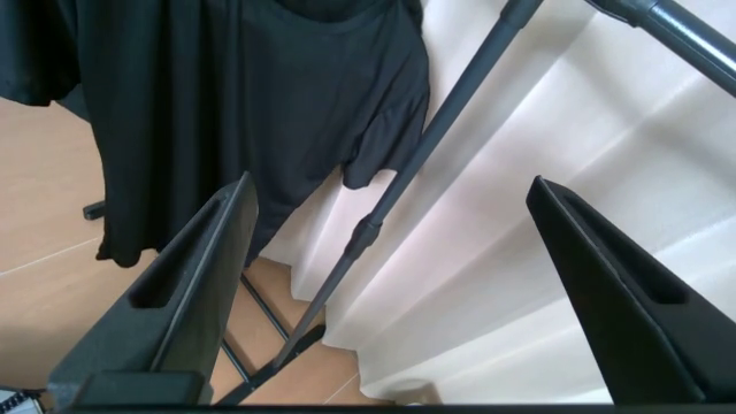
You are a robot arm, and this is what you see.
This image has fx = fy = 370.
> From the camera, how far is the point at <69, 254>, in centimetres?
105.1 cm
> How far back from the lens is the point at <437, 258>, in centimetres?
77.8 cm
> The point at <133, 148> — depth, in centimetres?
50.5 cm
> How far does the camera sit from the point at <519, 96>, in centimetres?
50.6 cm
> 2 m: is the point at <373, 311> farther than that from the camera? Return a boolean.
false
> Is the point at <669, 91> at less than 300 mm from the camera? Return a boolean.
false
